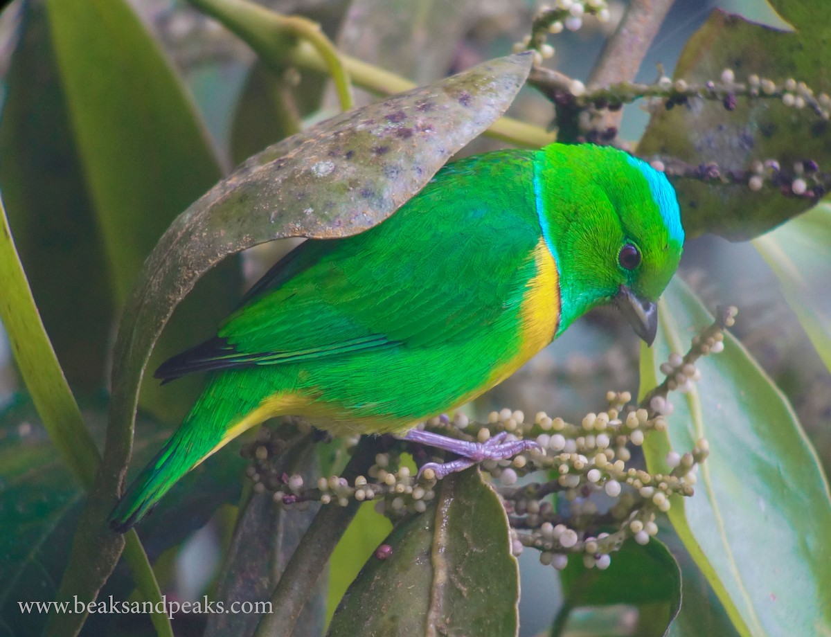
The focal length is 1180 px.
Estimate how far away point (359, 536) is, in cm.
28.4
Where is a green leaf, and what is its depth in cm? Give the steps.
Position in the image: (306, 201)
Endpoints: (116, 344), (525, 55)
Size in the image = √((525 - 116)² + (344 - 55)²) = 501 px
Actual size ≈ 9.3 cm
Distance from the camera = focal length · actual size / size in the image = 1180 · 9.3 / 501 = 21.9 cm
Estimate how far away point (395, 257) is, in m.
0.254
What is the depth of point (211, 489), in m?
0.279
